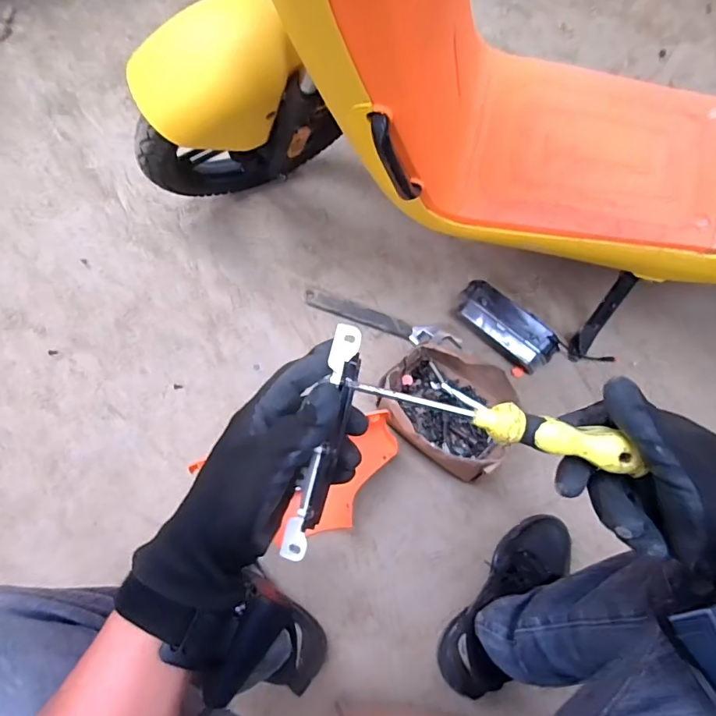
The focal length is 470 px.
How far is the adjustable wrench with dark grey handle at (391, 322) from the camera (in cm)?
85.4
